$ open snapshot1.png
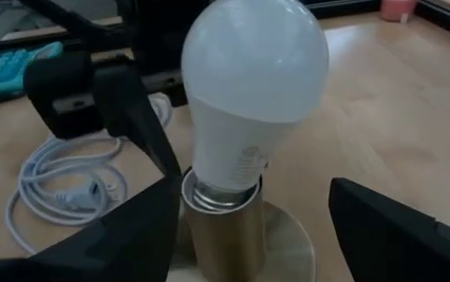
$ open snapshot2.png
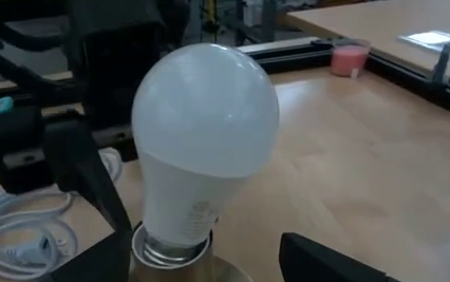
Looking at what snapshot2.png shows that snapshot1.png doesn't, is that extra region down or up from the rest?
Up.
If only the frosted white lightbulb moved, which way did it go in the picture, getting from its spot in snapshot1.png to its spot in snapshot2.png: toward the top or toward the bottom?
Toward the bottom.
